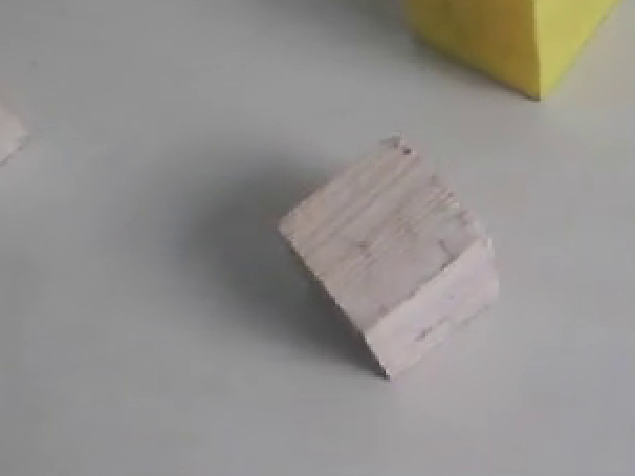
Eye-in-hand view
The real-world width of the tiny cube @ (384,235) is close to 5 centimeters.
